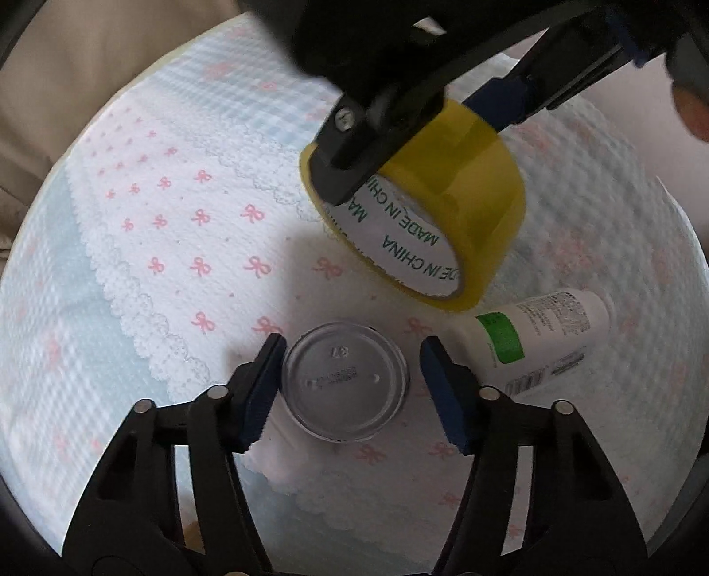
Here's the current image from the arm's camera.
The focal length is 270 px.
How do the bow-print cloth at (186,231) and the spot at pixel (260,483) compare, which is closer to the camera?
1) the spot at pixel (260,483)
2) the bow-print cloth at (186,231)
1
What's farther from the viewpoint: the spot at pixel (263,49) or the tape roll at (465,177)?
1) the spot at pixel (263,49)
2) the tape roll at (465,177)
1
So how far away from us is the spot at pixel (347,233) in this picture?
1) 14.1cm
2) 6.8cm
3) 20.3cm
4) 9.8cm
1
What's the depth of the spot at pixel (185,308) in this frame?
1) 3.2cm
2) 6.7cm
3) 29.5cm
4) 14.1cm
4
